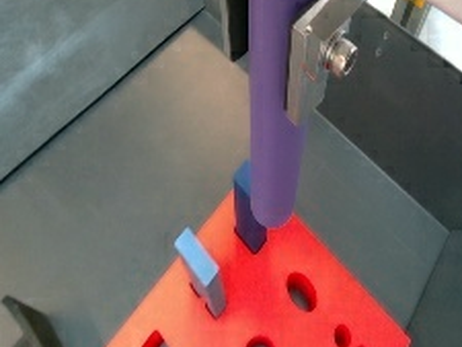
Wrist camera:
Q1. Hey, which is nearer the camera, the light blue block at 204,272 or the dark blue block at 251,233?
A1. the light blue block

